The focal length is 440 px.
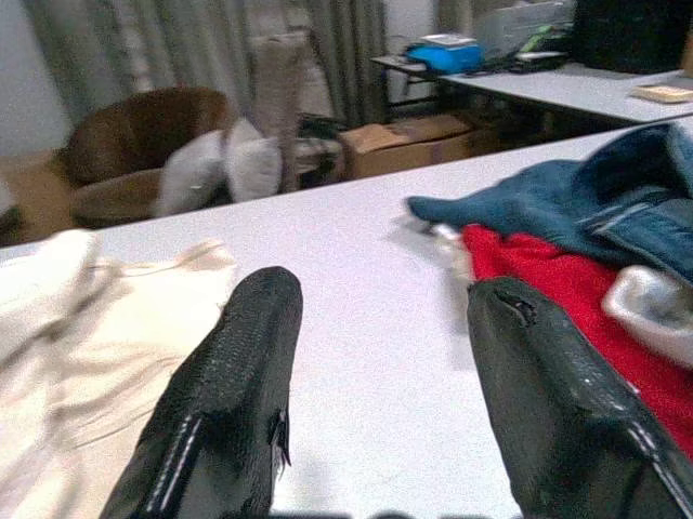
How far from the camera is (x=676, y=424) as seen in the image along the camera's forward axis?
0.225 meters

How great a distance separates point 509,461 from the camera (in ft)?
0.264

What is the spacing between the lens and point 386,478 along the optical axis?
0.243 m

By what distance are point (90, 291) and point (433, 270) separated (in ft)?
1.031

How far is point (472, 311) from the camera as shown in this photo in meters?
0.100

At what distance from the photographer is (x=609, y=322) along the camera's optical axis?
270 mm

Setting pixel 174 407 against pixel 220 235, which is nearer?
pixel 174 407

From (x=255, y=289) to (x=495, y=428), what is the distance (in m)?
0.056

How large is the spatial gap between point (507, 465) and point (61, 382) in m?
0.323

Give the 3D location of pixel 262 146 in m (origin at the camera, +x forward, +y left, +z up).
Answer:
(1.176, 0.229, 0.319)

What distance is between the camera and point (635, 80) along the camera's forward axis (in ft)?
3.167

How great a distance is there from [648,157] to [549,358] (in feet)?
1.232

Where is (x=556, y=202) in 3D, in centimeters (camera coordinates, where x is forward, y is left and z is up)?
(38.9, -18.6, 5.6)

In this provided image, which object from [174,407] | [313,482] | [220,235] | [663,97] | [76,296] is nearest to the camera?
[174,407]

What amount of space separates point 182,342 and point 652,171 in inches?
15.94

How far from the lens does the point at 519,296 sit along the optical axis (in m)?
0.084

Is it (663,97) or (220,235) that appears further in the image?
(663,97)

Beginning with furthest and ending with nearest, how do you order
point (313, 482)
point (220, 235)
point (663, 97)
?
point (663, 97) → point (220, 235) → point (313, 482)

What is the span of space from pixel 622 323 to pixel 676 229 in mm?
72

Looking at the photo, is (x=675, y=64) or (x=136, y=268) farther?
(x=675, y=64)

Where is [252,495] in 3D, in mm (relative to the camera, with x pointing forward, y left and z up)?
(69, 15, -36)

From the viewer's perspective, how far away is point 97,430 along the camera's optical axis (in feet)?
0.912

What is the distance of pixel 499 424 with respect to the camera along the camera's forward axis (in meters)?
0.085
